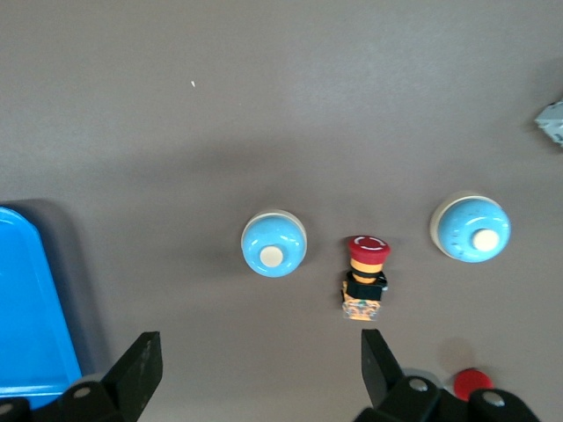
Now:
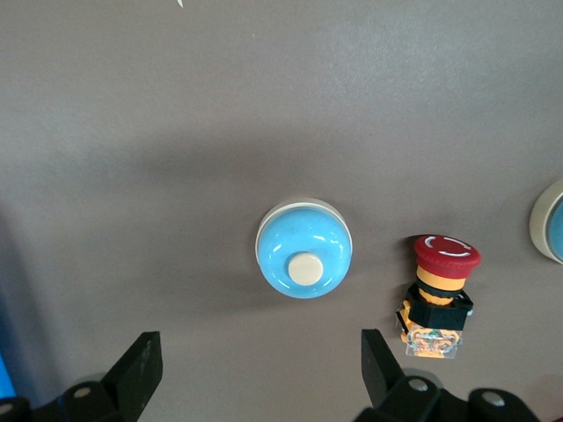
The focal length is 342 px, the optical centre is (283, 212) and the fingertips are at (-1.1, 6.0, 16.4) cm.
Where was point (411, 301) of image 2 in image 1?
[347, 281]
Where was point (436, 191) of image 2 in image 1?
[364, 205]
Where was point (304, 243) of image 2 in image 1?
[273, 240]
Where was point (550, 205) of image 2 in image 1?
[440, 214]
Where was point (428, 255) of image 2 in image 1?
[355, 249]
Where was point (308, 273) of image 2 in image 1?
[273, 259]
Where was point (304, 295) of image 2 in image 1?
[271, 274]
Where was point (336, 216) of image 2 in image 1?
[295, 223]
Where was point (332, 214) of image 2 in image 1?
[293, 221]
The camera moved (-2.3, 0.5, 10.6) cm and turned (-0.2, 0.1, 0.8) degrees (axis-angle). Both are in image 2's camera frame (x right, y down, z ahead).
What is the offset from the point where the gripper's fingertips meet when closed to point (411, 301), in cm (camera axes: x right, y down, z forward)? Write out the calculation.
Same point in image 1: (347, 281)
Lens distortion: small
Without the rotation = (347, 281) rotated by (0.2, -0.1, -0.8) degrees = (347, 279)
Disparity in x = 347 - 411 = -64 px
Pixels from centre = 347 - 283 = 64 px
Depth = (focal length * move right - pixels from centre * move ahead) / disparity = (342 * (-2.3) - 64 * 10.6) / (-64) = (-786.6 - 678.4) / (-64) = -1465 / (-64) = 22.9 cm
Right of the camera = (x - centre x) * depth / focal length = (411 - 283) * 22.9 / 342 = 8.6 cm
Down from the camera = (y - centre y) * depth / focal length = (301 - 212) * 22.9 / 342 = 6.0 cm
From the fingertips = (right, down, depth) - fingertips = (8.6, 6.0, 22.9) - (-1.1, 6.0, 16.4) = (9.7, 0.0, 6.5) cm
Between the fingers? no
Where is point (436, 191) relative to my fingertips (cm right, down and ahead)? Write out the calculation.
Same point in image 1: (364, 205)
Lens distortion: small
Without the rotation = (364, 205) rotated by (0.2, -0.1, -0.8) degrees = (363, 203)
Disparity in x = 363 - 436 = -73 px
Pixels from centre = 363 - 283 = 80 px
Depth = (focal length * move right - pixels from centre * move ahead) / disparity = (342 * (-2.3) - 80 * 10.6) / (-73) = (-786.6 - 848) / (-73) = -1634.6 / (-73) = 22.4 cm
Right of the camera = (x - centre x) * depth / focal length = (436 - 283) * 22.4 / 342 = 10.0 cm
Down from the camera = (y - centre y) * depth / focal length = (191 - 212) * 22.4 / 342 = -1.4 cm
From the fingertips = (right, down, depth) - fingertips = (10.0, -1.4, 22.4) - (-1.1, 6.0, 16.4) = (11.1, -7.4, 6.0) cm
Between the fingers? no
